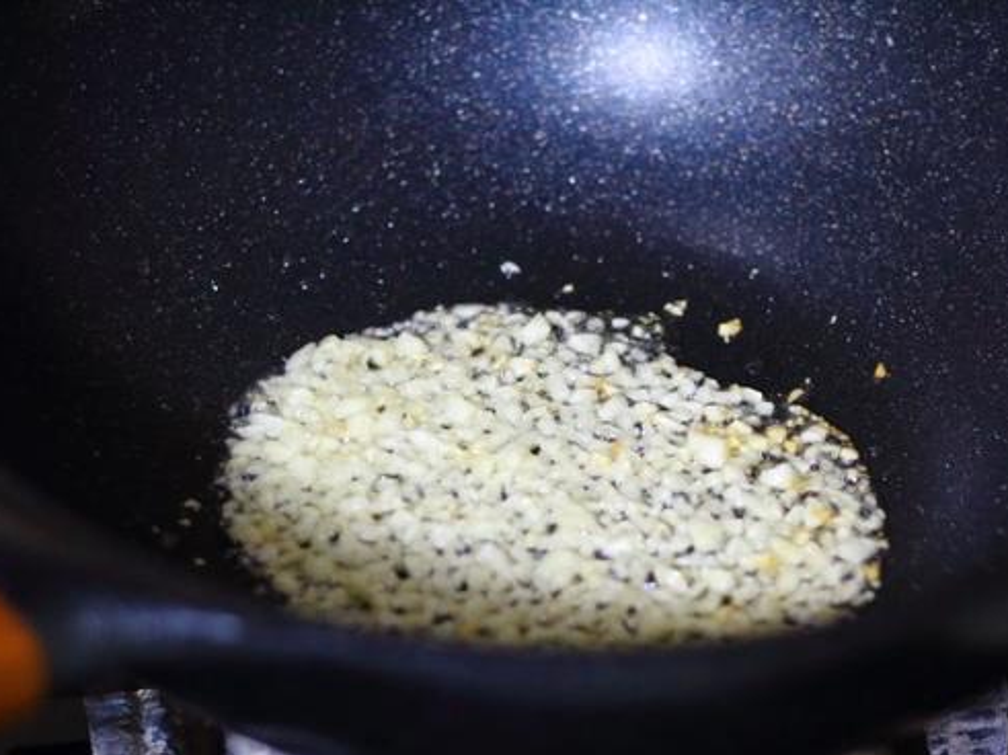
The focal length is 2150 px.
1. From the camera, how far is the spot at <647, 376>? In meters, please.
0.489 meters.
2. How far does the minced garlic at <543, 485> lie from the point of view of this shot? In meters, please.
0.458 meters.
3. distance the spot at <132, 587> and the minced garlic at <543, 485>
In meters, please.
0.144 meters.
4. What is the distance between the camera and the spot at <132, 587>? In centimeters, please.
32.8 centimeters.
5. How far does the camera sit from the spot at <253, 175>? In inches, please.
19.6 inches.
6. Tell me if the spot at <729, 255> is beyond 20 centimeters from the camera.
Yes.
